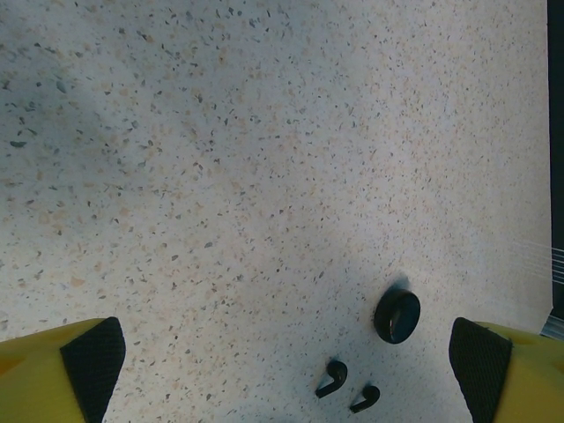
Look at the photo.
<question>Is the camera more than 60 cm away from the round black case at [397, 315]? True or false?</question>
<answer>false</answer>
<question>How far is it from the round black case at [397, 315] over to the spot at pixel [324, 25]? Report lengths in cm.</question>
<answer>about 22.8 cm</answer>
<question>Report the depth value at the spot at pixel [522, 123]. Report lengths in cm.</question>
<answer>about 41.3 cm</answer>
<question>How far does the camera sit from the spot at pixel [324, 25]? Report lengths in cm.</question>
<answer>about 19.6 cm</answer>
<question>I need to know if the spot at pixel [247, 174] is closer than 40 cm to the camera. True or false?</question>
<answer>true</answer>
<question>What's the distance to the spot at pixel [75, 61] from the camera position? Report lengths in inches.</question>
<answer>about 5.0 in</answer>
